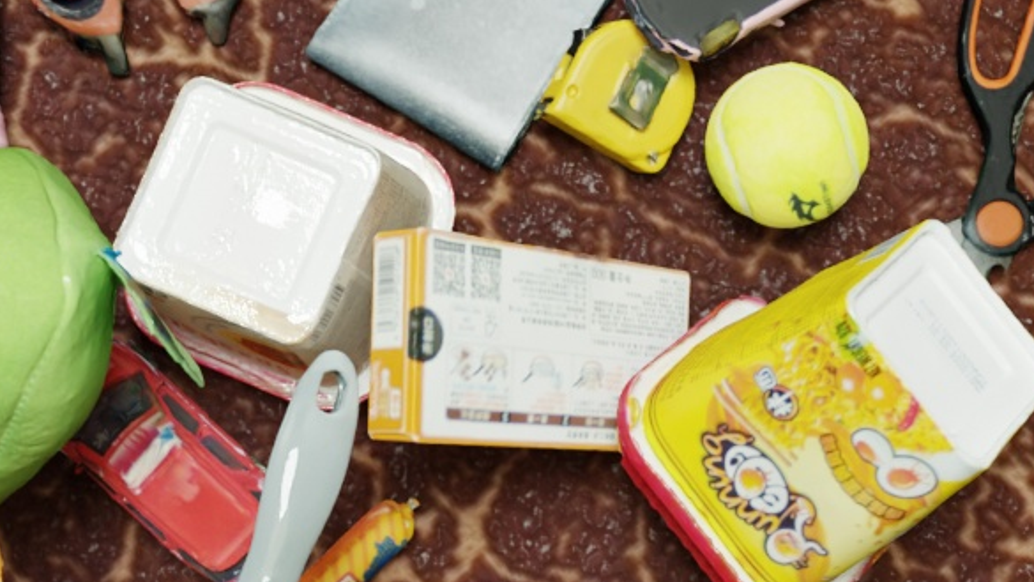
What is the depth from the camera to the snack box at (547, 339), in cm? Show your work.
Opposite edges: (371, 327), (688, 327)
Physical span parallel to the image plane ~ 12.1 cm
Span in the image = 688 - 371 = 317 px
Focal length ~ 1620 px
Depth = focal length * physical span / span in the image = 1620 * 12.1 / 317 = 61.8 cm
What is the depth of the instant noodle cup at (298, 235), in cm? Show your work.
Opposite edges: (173, 104), (451, 227)
Physical span parallel to the image plane ~ 11.6 cm
Span in the image = sqrt((451 - 173)**2 + (227 - 104)**2) = 304 px
Depth = focal length * physical span / span in the image = 1620 * 11.6 / 304 = 61.8 cm
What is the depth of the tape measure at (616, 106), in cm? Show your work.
Opposite edges: (563, 58), (686, 127)
Physical span parallel to the image plane ~ 5.8 cm
Span in the image = sqrt((686 - 563)**2 + (127 - 58)**2) = 141 px
Depth = focal length * physical span / span in the image = 1620 * 5.8 / 141 = 66.6 cm
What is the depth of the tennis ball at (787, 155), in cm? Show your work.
Opposite edges: (703, 143), (870, 143)
Physical span parallel to the image plane ~ 6.7 cm
Span in the image = 870 - 703 = 167 px
Depth = focal length * physical span / span in the image = 1620 * 6.7 / 167 = 65.0 cm
